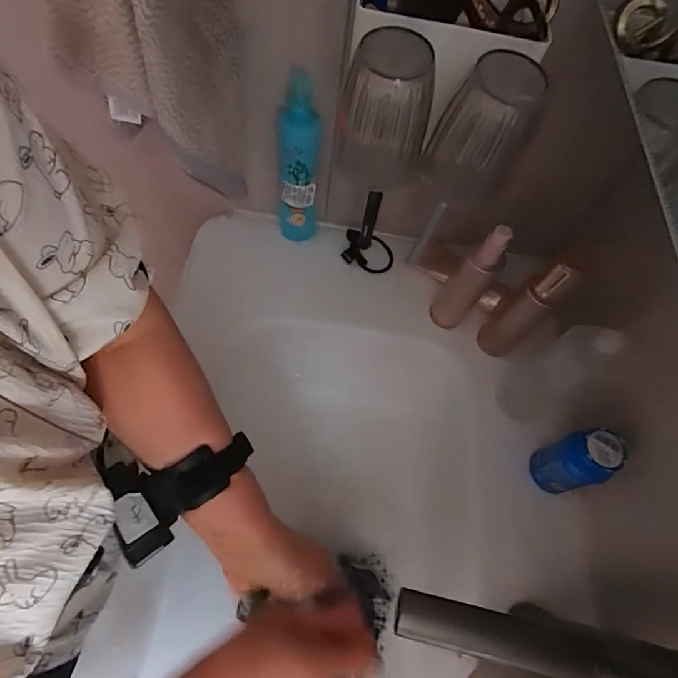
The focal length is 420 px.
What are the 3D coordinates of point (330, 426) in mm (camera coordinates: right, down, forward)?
(-10, 109, 523)

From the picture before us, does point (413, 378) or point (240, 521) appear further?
point (413, 378)

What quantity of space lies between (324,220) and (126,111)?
262 millimetres

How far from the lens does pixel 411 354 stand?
52.4cm

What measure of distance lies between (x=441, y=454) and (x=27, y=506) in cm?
40.6

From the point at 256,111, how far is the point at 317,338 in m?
0.261

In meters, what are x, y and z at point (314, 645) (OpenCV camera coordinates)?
(-0.018, 0.217, 0.300)

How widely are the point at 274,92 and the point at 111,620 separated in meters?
0.515

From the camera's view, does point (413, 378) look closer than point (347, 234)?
Yes

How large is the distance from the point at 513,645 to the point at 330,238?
0.465 meters

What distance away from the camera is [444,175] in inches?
14.44

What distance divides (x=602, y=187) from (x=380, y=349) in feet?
0.966

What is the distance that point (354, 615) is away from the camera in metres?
0.321

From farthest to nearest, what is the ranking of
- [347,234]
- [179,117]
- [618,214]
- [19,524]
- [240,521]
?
[347,234], [618,214], [179,117], [240,521], [19,524]

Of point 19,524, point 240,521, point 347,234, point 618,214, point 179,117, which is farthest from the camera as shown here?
point 347,234

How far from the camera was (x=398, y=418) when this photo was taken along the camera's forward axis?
51.8cm

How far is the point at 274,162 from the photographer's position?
516mm

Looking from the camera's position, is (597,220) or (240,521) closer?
(240,521)

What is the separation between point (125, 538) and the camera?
0.960 feet

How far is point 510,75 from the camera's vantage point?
29.1 cm

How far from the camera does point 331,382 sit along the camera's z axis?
1.726 feet

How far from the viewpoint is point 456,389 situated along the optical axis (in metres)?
0.509

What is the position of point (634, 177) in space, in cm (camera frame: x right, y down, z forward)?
(29.4, -16.1, 42.1)
